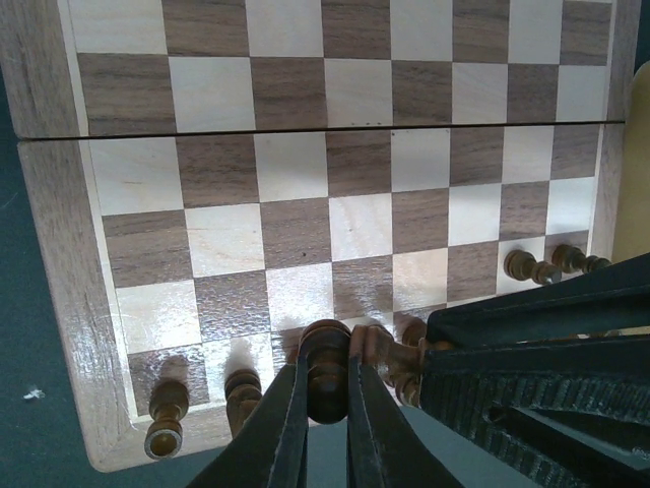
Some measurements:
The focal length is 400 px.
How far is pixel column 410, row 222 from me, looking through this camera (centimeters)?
19.2 centimeters
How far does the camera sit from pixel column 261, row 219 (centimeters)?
17.2 centimeters
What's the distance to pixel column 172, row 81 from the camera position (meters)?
0.151 meters
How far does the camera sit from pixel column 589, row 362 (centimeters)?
7.6 centimeters
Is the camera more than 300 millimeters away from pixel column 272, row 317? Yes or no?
No
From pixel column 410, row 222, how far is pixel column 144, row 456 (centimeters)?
16.4 centimeters
